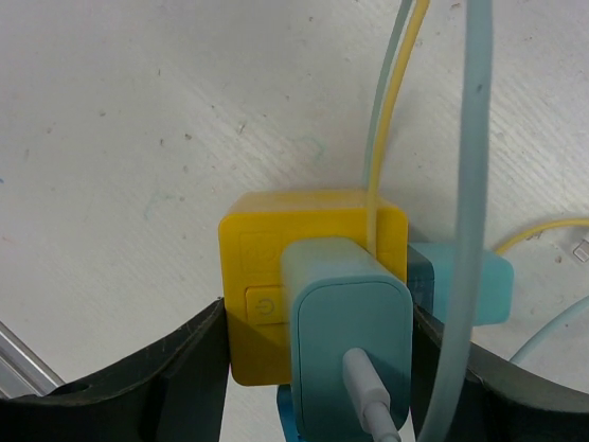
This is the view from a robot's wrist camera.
Left of the end effector or right of it, where's the yellow cube socket at (263, 222)? left
Distance from the end of the fingers to the teal plug at (345, 302), please. [mm] Roughly is fine. 48
How far is the yellow cube socket at (263, 222) from me, looking through this camera in mm? Roughly is fine. 128
